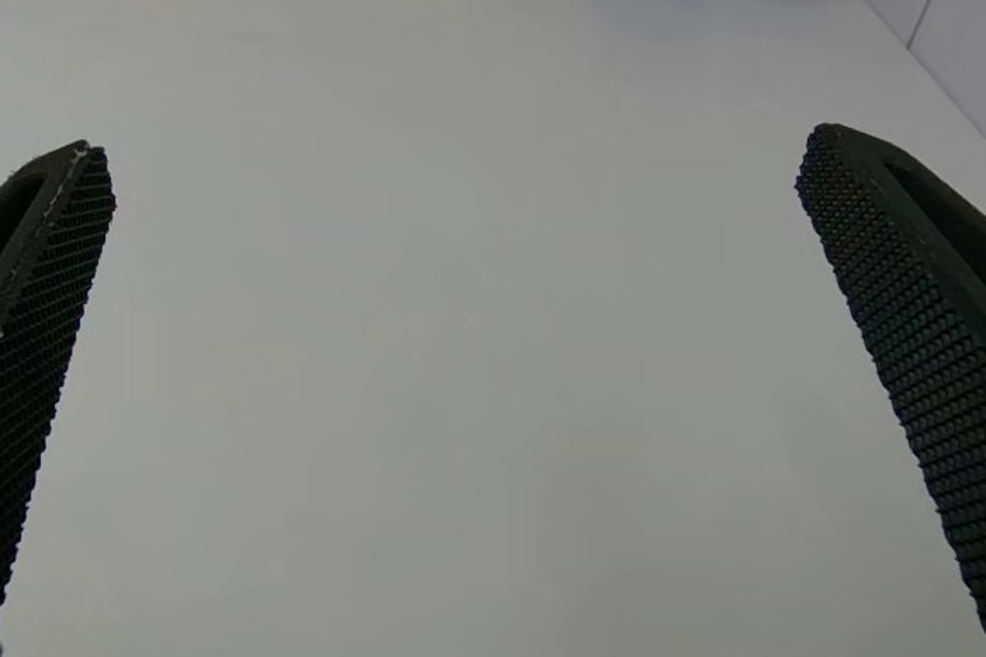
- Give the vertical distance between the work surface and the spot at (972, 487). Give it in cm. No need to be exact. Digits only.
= 14
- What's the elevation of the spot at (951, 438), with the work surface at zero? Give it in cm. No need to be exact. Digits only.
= 14
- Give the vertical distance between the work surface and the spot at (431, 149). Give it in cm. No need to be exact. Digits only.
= 0
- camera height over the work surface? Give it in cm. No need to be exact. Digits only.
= 22
